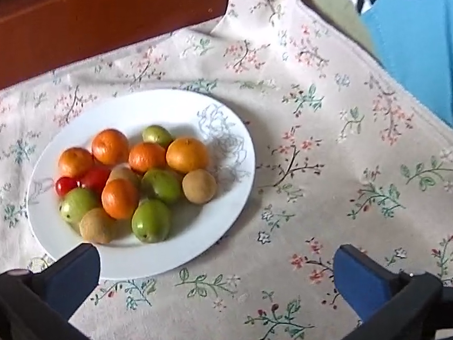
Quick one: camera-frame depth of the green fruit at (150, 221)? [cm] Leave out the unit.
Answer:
28.6
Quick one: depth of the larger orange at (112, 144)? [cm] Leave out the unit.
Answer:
34.6
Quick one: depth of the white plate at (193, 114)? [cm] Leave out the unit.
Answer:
38.2
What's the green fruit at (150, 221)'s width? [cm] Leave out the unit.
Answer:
2.9
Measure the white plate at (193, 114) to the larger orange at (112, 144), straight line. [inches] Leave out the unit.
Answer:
3.3
